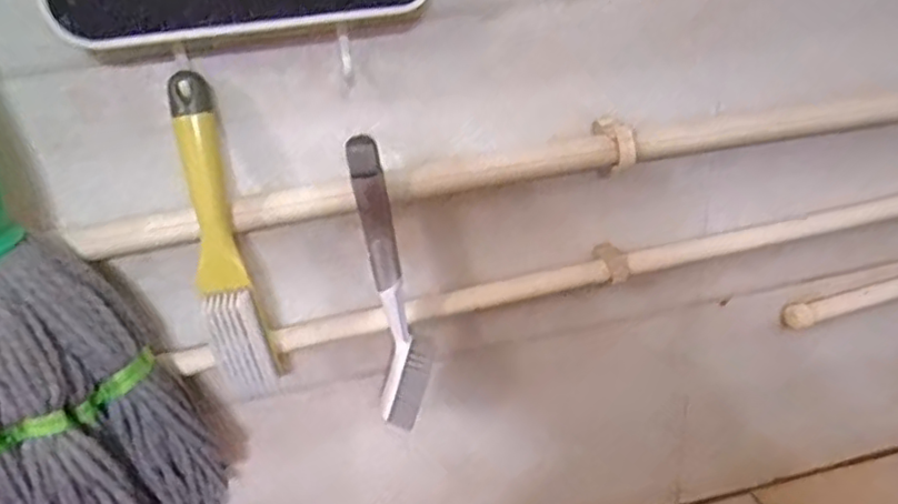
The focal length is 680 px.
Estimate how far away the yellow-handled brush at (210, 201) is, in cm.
45.9
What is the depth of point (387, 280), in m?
0.49
